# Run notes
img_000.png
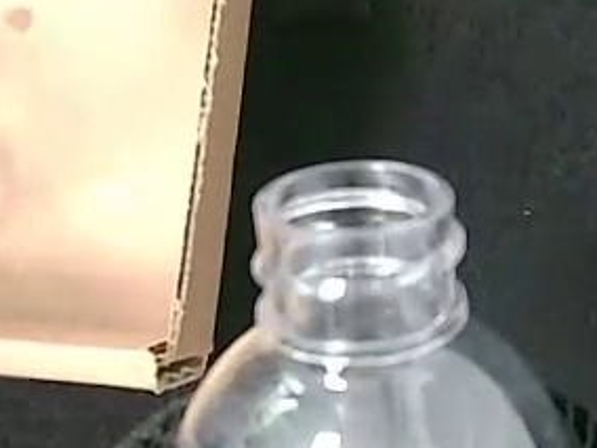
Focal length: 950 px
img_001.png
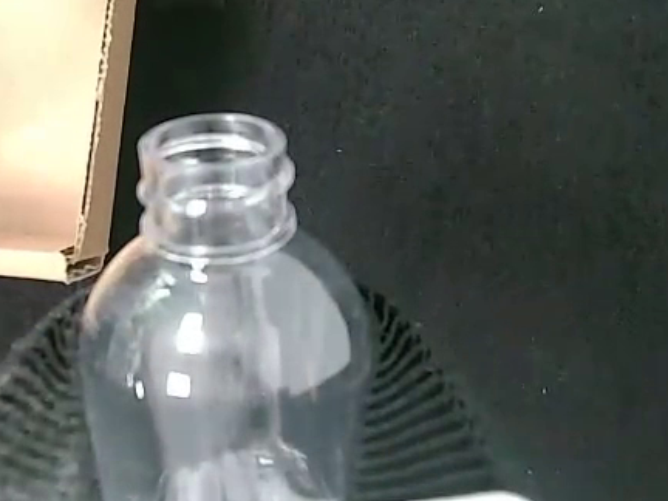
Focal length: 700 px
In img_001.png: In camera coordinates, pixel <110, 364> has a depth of 0.107 m.
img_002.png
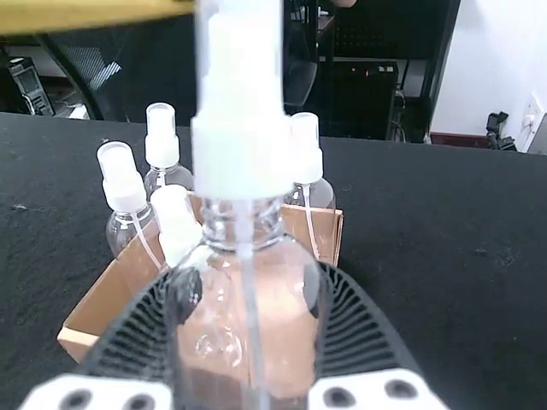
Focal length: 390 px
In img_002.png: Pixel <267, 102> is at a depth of 0.094 m.
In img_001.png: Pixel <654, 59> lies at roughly 0.233 m from the camera.
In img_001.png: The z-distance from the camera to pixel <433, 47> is 0.223 m.
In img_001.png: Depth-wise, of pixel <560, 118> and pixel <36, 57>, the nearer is pixel <36, 57>.
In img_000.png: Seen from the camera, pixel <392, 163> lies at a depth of 0.218 m.
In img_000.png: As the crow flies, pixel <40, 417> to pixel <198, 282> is 0.057 m.
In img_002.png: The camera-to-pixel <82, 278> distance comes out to 0.321 m.
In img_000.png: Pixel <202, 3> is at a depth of 0.220 m.
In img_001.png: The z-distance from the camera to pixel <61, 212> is 0.203 m.
